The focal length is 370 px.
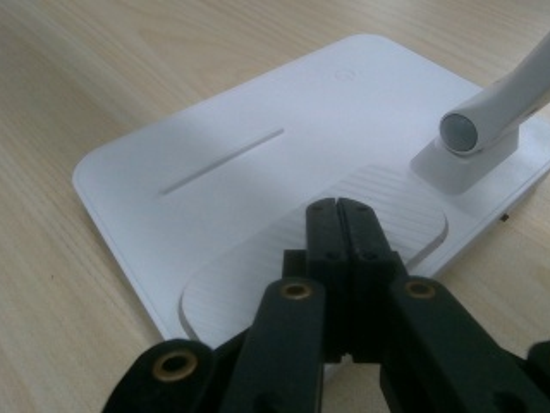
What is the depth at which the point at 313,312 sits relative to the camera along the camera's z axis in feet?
0.211

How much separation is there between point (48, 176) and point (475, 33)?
0.254 metres

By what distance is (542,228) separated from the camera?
14.2 cm

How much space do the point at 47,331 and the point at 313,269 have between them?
0.318ft

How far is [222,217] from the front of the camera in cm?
12.5

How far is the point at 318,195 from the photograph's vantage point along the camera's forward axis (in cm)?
13.2

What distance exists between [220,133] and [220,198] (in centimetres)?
3.7

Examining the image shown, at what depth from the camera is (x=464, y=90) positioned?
0.576ft

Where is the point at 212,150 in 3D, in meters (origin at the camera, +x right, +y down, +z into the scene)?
(-0.026, -0.023, 0.158)

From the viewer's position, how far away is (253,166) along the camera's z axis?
0.152 meters

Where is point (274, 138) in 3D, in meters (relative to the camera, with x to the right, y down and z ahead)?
(0.000, -0.029, 0.161)

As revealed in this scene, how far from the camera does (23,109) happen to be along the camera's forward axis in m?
0.191

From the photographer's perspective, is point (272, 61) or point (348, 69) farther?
point (272, 61)

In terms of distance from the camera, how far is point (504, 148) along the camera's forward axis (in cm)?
13.8

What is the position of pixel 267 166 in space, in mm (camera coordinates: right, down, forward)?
(-3, -16, 152)

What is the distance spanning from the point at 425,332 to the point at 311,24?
0.226m

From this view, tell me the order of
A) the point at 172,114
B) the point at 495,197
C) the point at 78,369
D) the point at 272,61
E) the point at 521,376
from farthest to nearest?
1. the point at 272,61
2. the point at 172,114
3. the point at 495,197
4. the point at 78,369
5. the point at 521,376

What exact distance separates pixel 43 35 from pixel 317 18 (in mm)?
167

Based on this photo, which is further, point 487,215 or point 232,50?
point 232,50

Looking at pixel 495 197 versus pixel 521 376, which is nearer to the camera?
pixel 521 376

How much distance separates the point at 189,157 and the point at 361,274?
0.101 metres

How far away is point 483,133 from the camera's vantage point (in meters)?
0.105

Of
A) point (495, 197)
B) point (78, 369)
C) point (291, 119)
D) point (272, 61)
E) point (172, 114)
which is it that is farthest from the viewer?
point (272, 61)
